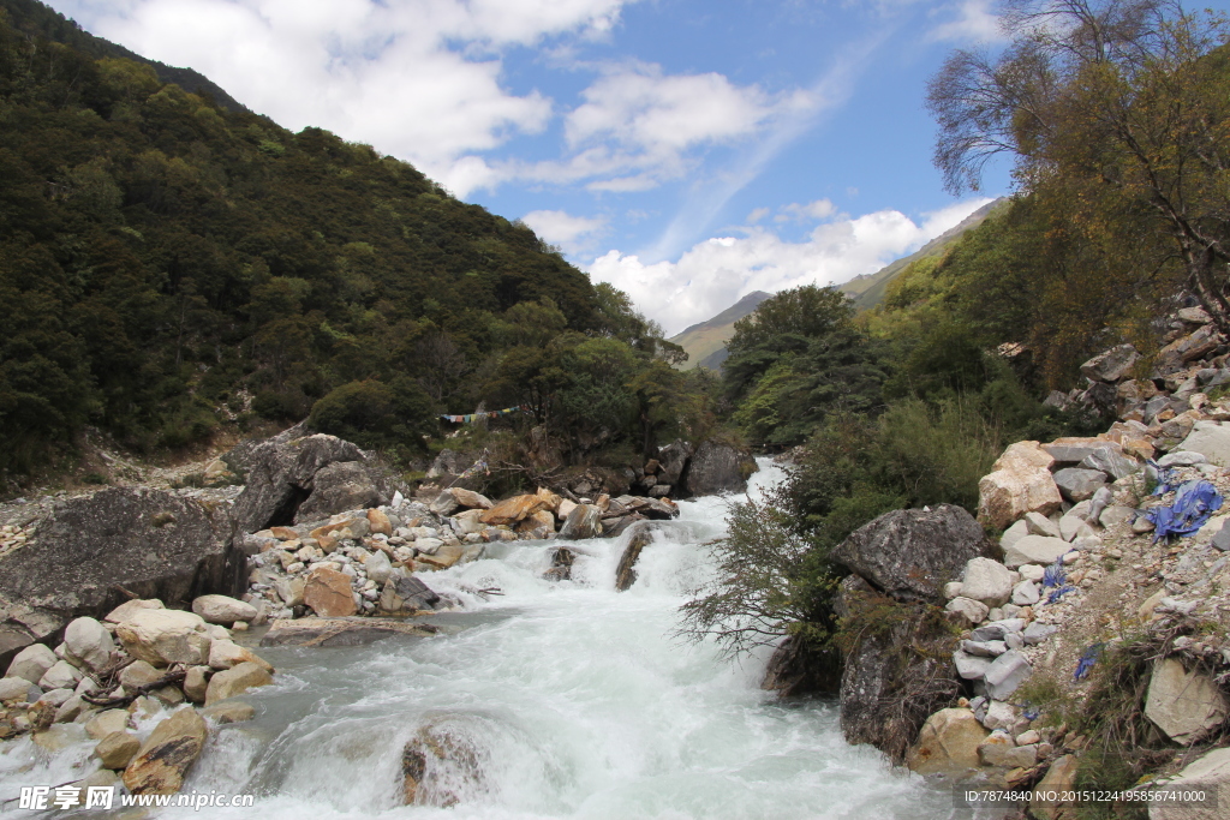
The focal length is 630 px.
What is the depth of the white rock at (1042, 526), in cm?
614.8
